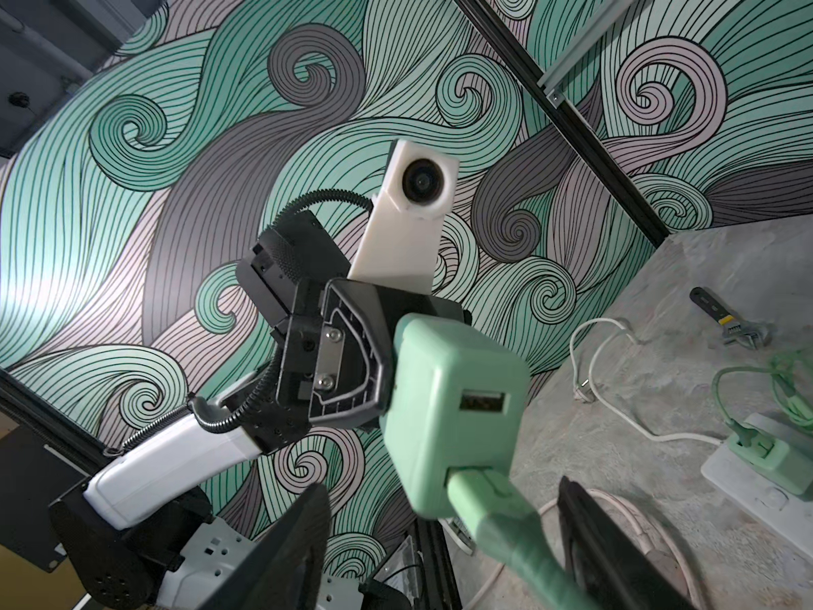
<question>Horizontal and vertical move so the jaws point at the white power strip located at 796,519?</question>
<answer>27 cm right, 17 cm down</answer>
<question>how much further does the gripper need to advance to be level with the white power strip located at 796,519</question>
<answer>10 cm</answer>
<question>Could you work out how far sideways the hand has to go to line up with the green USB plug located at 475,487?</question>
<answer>1 cm right</answer>
